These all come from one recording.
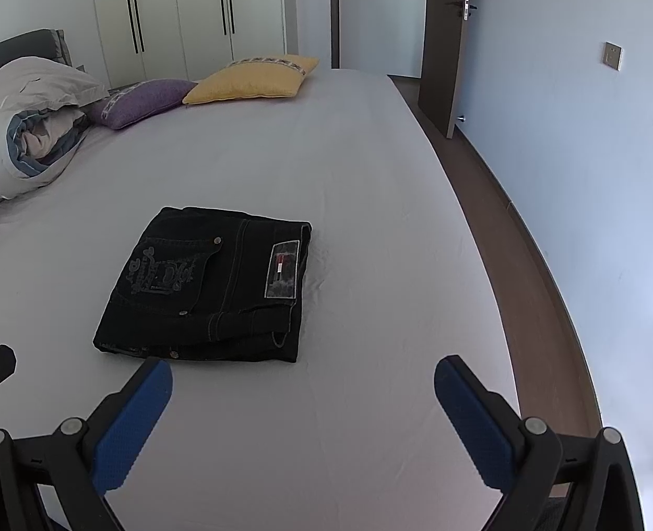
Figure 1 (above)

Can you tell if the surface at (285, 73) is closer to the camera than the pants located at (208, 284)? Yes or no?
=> No
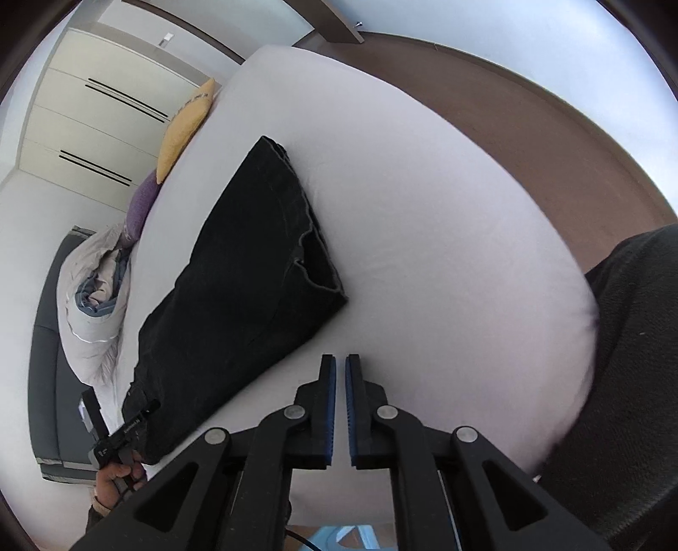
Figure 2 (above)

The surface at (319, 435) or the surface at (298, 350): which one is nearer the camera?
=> The surface at (319, 435) is in front.
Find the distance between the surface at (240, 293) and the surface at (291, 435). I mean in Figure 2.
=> Best guess: 15.3 cm.
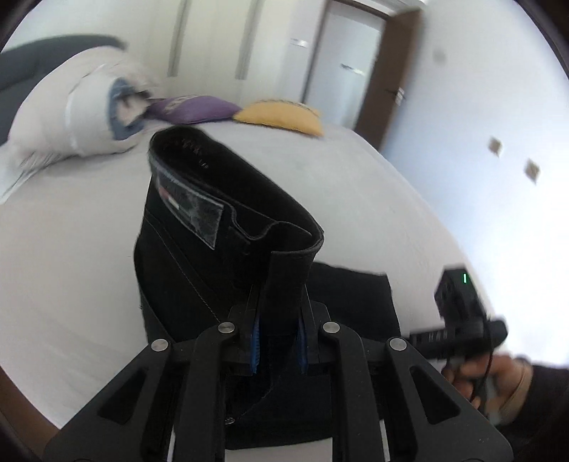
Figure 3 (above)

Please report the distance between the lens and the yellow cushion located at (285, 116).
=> Approximately 98.8 cm.
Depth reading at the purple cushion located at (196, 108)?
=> Estimated at 83.8 cm.
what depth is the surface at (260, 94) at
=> The depth is 195.3 cm.
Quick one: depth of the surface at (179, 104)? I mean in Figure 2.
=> It's 145.5 cm away.
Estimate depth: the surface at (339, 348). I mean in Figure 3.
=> Depth: 6.6 cm.
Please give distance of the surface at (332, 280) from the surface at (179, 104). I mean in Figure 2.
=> It's about 246.2 cm.
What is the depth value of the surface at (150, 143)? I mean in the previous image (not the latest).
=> The camera is 156.6 cm from the surface at (150, 143).
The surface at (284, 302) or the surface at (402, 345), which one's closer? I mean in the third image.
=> The surface at (402, 345) is closer to the camera.
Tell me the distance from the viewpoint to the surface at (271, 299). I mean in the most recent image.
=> I'd estimate 8.8 cm.
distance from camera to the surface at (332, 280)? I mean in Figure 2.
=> The depth is 14.1 cm.
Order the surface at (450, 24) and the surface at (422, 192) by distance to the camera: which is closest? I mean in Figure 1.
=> I'd say the surface at (422, 192).
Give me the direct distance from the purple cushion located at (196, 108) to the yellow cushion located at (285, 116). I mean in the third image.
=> About 43.4 cm, straight-line.
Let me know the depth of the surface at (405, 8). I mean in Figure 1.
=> About 231.7 cm from the camera.
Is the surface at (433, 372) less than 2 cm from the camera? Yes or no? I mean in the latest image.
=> No
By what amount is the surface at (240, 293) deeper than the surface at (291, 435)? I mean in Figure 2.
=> Estimated 13.3 cm.
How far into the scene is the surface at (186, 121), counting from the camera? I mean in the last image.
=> The camera is 80.9 cm from the surface at (186, 121).
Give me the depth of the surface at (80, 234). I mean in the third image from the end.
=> Somewhere near 49.6 cm.
